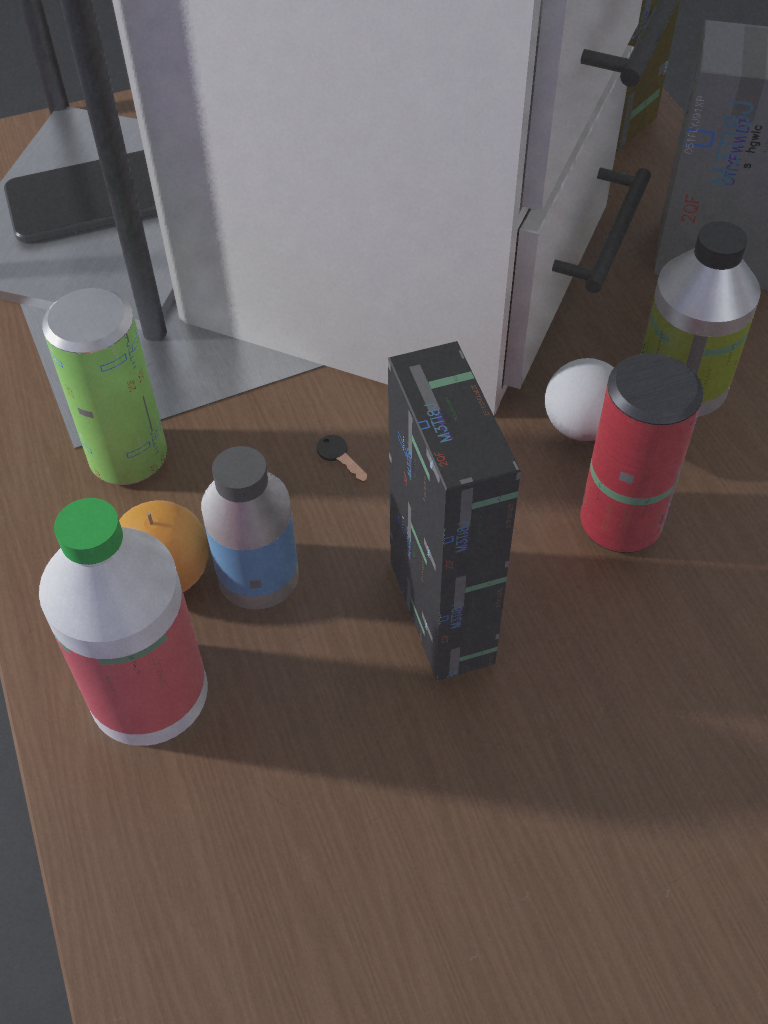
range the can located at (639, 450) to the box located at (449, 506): 15.9 cm
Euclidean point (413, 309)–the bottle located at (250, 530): 19.8 cm
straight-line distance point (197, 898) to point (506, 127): 44.2 cm
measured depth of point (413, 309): 76.8 cm
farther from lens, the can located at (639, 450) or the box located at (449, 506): The can
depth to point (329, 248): 75.6 cm
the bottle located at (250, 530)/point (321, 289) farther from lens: Point (321, 289)
